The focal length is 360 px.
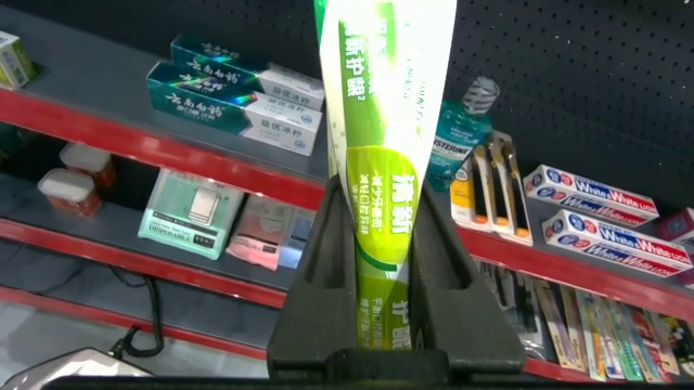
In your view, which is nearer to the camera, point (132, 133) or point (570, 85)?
point (132, 133)

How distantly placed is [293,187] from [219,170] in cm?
9.6

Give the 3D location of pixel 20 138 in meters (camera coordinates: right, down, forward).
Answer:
(-0.723, -0.134, 0.828)

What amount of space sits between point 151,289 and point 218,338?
0.834 feet

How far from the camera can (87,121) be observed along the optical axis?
0.445 m

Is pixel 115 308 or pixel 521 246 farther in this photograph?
pixel 115 308

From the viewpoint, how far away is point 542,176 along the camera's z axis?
0.545 m

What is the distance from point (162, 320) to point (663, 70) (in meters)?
1.333

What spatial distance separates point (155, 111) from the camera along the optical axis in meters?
0.470

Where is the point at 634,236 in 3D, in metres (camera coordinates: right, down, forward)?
(0.435, 0.059, 0.516)

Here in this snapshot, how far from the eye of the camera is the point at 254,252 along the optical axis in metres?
0.808

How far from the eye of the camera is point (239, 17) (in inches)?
24.99

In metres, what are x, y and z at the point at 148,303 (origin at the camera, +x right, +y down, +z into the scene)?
(-0.571, 0.324, 1.086)

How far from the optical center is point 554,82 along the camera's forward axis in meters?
0.636

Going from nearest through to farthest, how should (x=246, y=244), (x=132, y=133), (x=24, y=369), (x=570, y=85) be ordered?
(x=132, y=133) → (x=570, y=85) → (x=246, y=244) → (x=24, y=369)

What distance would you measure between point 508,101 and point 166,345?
1.172 metres

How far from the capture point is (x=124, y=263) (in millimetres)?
790

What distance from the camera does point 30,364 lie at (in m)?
1.054

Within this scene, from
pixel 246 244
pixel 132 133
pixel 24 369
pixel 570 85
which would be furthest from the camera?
pixel 24 369

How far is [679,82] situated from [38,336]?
65.73 inches

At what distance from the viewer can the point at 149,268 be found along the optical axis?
0.794 metres

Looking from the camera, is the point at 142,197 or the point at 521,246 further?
the point at 142,197

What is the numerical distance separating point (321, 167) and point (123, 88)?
11.14 inches
